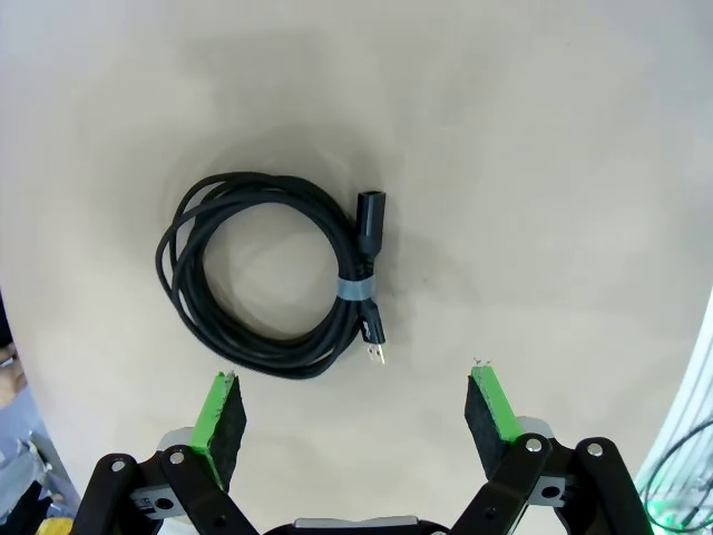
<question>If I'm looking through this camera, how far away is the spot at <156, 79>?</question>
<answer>21.1 centimeters</answer>
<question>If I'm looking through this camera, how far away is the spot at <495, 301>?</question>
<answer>21.8 centimeters</answer>
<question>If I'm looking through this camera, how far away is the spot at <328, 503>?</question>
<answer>29.2 centimeters</answer>
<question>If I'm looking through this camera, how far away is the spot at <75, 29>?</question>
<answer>20.6 centimeters</answer>
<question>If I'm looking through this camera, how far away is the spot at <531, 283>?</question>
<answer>21.1 centimeters</answer>
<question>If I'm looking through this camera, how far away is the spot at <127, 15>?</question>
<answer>19.9 centimeters</answer>
